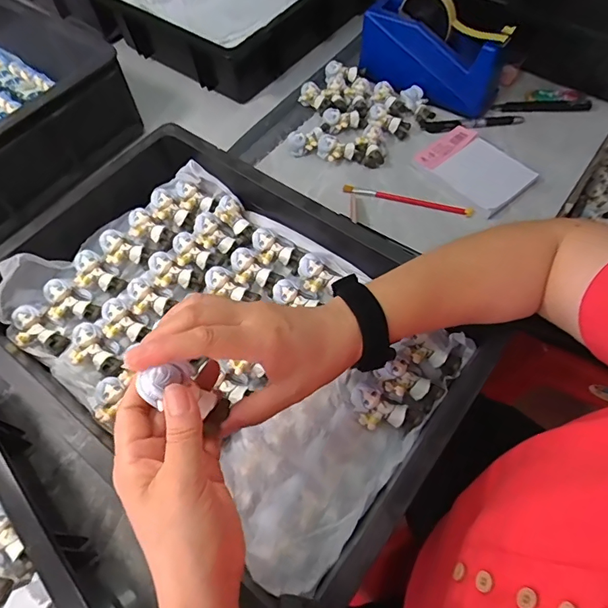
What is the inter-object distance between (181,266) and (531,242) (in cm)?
34.1

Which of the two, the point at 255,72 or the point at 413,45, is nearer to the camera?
the point at 413,45

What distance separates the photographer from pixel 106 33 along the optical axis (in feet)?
2.39

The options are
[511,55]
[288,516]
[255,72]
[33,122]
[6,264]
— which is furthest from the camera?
[255,72]

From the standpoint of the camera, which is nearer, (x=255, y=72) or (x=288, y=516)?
(x=288, y=516)

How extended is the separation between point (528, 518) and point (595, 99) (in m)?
0.53

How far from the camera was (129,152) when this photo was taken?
0.51 meters

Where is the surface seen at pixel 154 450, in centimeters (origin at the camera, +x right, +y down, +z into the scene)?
(-8.6, 8.4, 25.3)

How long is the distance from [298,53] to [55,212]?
1.533 ft

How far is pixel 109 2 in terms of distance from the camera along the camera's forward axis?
0.68 meters

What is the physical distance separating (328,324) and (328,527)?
0.572ft

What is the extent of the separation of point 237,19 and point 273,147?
0.29 m

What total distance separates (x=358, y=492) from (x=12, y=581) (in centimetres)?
27.9

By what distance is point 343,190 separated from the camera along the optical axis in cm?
57.2

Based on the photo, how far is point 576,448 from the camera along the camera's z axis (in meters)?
0.27

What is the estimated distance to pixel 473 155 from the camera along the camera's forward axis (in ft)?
1.79

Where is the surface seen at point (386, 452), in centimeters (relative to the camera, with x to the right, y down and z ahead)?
(7.2, 13.0, 38.6)

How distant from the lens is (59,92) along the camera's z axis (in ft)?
1.72

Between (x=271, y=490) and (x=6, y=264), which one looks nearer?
(x=271, y=490)

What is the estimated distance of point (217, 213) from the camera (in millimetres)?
504

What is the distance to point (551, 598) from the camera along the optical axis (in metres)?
0.23

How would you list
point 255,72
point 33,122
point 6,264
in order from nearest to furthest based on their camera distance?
point 6,264, point 33,122, point 255,72

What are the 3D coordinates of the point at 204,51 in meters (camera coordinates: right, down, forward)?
(-0.138, -0.351, 0.615)
